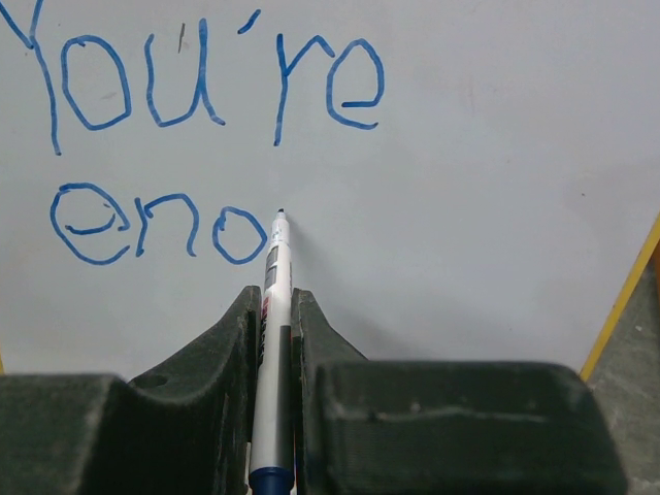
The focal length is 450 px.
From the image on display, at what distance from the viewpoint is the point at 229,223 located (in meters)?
0.215

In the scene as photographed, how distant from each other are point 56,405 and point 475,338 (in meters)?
0.254

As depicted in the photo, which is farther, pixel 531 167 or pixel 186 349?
pixel 531 167

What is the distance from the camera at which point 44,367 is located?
0.236m

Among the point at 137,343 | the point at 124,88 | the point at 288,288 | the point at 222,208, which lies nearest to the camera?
the point at 288,288

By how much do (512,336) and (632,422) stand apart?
18.6 cm

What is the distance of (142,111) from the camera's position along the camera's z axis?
0.189 metres

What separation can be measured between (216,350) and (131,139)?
0.139 m

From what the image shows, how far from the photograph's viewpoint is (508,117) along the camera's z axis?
0.207m

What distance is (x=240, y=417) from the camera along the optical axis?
9.2 centimetres

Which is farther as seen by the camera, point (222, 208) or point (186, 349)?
point (222, 208)

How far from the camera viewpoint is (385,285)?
0.239 meters

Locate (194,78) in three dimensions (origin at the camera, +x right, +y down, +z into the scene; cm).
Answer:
(-5.8, -7.2, 18.5)

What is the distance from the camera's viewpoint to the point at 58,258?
21.2 centimetres

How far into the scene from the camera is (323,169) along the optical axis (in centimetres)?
20.9

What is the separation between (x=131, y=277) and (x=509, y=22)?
0.209 meters

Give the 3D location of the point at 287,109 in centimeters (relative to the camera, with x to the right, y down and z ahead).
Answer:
(-1.9, -6.1, 19.5)

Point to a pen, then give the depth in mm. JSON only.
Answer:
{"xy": [277, 258], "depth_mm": 169}
